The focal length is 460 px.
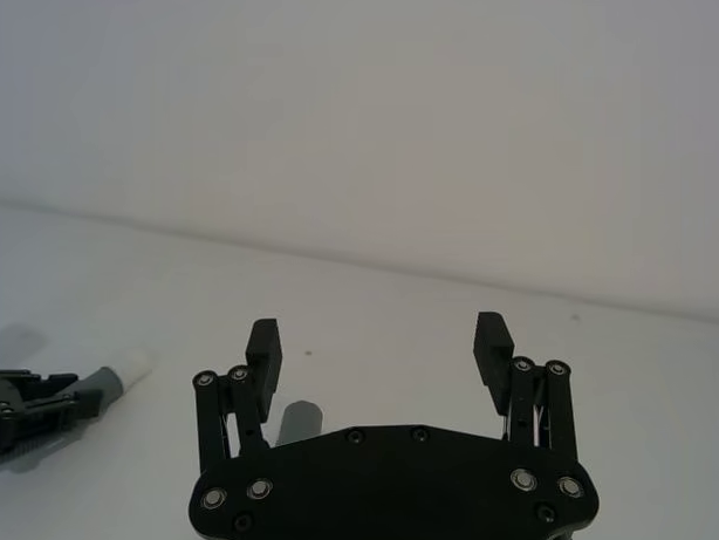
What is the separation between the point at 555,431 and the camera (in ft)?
0.43

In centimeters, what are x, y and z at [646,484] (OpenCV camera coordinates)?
(18.8, 14.0, 29.7)

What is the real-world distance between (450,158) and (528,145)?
0.228 feet

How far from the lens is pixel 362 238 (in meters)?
0.50

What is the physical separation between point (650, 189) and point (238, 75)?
39.0 cm

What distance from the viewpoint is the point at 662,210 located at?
0.41m

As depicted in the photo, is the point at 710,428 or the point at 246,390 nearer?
the point at 246,390

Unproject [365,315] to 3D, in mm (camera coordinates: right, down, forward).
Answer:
(6, 42, 427)

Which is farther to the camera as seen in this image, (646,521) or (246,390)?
(646,521)

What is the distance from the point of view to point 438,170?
43.8cm

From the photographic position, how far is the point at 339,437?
0.12 m

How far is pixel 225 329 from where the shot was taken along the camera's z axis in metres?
0.40

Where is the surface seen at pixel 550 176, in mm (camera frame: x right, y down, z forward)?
(175, -85, 418)

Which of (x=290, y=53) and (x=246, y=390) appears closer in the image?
(x=246, y=390)

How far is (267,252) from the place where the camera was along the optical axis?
51.6 cm

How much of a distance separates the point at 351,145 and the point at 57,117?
0.33 meters

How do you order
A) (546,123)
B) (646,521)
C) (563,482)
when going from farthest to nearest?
(546,123) → (646,521) → (563,482)

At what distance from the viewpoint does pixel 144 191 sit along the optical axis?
53.0 centimetres

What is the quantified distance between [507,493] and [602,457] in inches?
10.32

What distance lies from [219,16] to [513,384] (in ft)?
1.35

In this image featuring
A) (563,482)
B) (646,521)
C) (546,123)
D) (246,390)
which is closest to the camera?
(563,482)

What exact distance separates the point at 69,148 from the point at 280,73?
0.914 feet

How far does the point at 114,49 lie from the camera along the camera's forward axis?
1.467 ft
